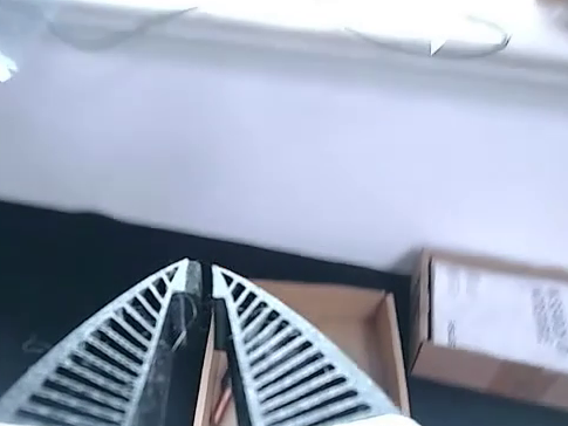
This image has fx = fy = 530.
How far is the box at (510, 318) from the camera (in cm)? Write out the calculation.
Physical size ≈ 12.3 cm
Endpoints: (498, 395), (520, 263)
Size in pixels = √((520 - 498)² + (395 - 263)²) = 134 px
Distance = focal length · physical size / size in pixels = 530 · 12.3 / 134 = 48.6 cm
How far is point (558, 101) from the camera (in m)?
0.392
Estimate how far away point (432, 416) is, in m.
0.430
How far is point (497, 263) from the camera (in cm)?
49.3
